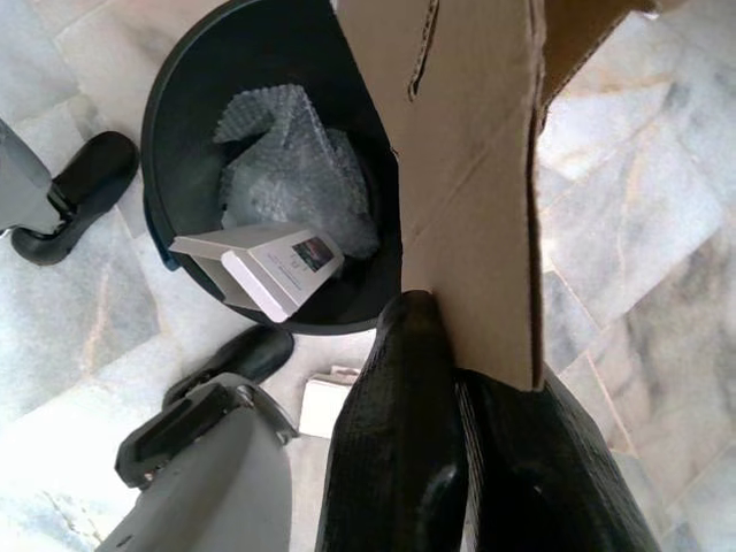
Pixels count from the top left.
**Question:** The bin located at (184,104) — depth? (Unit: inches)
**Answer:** 15.6 inches

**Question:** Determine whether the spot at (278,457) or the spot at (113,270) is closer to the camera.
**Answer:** The spot at (278,457)

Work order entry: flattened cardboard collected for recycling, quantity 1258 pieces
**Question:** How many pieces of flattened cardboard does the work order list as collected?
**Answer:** The work order lists 1258 pieces of flattened cardboard.

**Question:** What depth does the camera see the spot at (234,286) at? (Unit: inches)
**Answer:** 14.0 inches

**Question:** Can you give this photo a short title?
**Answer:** Cardboard held over a black bin

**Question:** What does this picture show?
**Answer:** Seen from above, a gripper holds a piece of brown cardboard beside a round black bin containing bubble wrap and a small white box, on a marble-look tiled floor.

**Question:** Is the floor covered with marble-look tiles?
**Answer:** Yes, it is.

